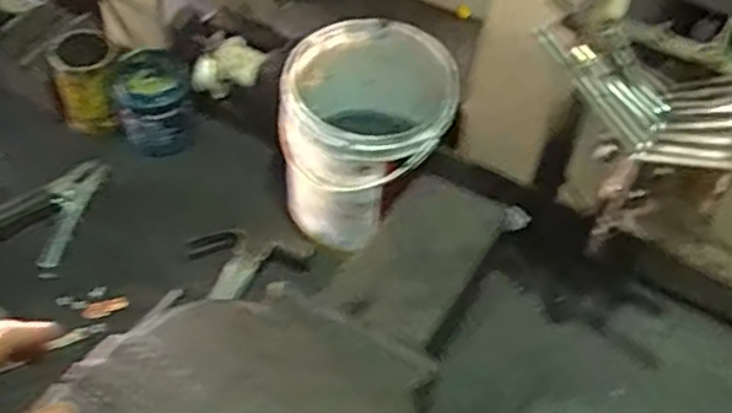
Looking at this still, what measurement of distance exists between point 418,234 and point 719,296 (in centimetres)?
38.9

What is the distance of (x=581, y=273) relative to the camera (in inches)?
35.17

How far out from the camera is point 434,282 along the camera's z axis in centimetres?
70.1

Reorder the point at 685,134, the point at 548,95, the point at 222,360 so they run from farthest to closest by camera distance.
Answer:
the point at 548,95
the point at 685,134
the point at 222,360

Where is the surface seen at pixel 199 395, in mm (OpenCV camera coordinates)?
(-103, 117, 484)

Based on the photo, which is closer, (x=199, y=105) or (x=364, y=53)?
(x=364, y=53)

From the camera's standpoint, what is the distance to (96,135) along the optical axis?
101.1 cm

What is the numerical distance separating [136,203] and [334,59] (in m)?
0.311

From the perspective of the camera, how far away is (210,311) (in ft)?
1.784

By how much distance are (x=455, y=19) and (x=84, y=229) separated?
2.142 meters

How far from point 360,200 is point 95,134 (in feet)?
1.301

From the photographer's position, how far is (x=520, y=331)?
0.844 metres

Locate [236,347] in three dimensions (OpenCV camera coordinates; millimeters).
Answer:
(-86, 93, 519)

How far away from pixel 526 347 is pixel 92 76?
59.2 cm

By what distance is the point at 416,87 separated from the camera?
949 millimetres

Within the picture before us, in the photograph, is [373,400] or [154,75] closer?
[373,400]

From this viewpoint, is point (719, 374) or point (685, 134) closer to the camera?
point (685, 134)

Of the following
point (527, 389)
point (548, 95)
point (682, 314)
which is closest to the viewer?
point (527, 389)

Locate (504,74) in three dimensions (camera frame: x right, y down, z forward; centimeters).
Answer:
(17.1, -16.3, 96.7)

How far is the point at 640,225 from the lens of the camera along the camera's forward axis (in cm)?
106.9

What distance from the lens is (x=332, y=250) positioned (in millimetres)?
902

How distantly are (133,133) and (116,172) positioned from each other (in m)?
0.054

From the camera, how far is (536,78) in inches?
37.72
